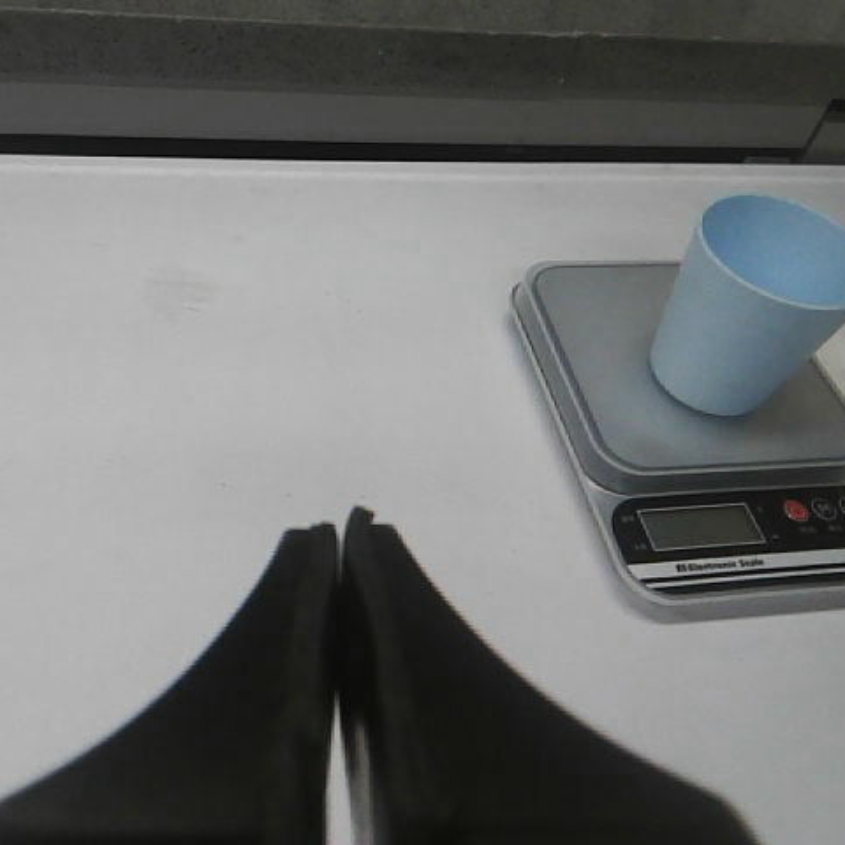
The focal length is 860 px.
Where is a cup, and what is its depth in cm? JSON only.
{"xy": [745, 333], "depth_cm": 36.6}
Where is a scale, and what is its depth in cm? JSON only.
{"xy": [764, 500], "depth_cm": 40.3}
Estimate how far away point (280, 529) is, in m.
0.39
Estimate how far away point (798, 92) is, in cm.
59.8
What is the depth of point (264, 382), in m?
0.45
